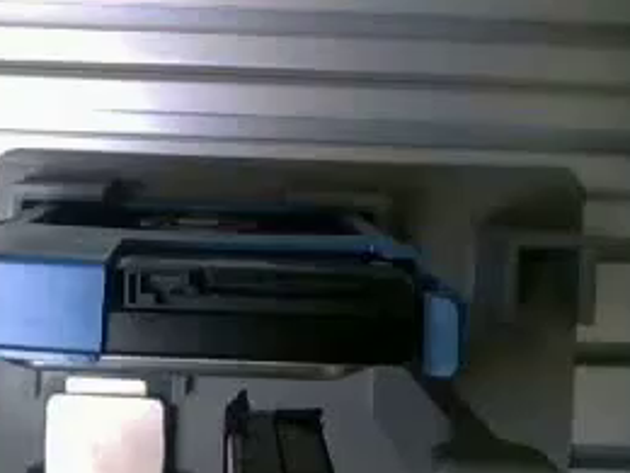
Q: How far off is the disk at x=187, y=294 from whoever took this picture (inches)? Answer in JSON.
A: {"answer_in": 8.0}
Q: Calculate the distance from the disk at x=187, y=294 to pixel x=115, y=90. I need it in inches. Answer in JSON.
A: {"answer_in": 6.4}
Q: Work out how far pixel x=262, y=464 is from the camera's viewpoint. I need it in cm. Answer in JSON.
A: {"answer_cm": 14.4}
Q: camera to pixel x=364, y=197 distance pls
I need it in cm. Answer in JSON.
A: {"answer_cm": 35.0}
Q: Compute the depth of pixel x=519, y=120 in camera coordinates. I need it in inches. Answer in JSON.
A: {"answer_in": 14.2}
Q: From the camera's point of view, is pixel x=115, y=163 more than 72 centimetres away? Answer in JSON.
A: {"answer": false}
